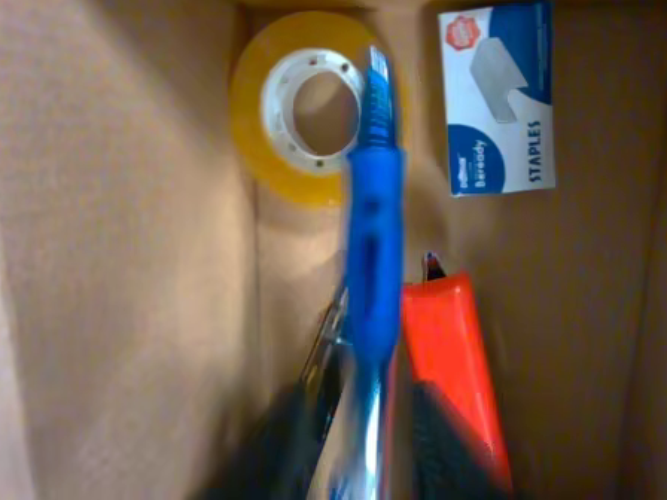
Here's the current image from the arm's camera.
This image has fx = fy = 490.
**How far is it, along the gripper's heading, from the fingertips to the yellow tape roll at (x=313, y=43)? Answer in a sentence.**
In the gripper's forward direction, the gap from the tips to the yellow tape roll at (x=313, y=43) measures 8.1 cm.

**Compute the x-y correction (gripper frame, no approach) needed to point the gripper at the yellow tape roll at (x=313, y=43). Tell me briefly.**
Move 1.5 cm left and 6.0 cm up.

